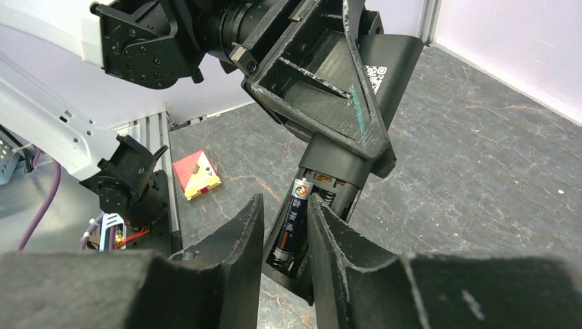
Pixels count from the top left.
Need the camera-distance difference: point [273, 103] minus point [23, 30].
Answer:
-3.1 in
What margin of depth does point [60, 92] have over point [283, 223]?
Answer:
18.0 in
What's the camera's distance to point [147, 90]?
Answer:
26.5 in
